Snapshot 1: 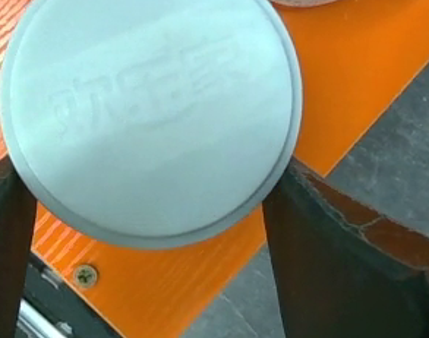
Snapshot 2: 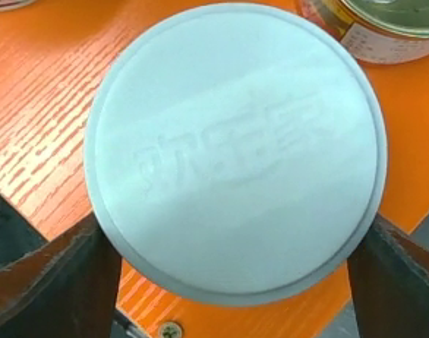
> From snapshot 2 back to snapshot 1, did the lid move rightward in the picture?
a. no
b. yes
a. no
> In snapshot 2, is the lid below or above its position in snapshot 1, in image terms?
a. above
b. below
b. below
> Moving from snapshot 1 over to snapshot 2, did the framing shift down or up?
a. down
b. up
b. up
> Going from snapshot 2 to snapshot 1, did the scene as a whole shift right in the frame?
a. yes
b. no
b. no
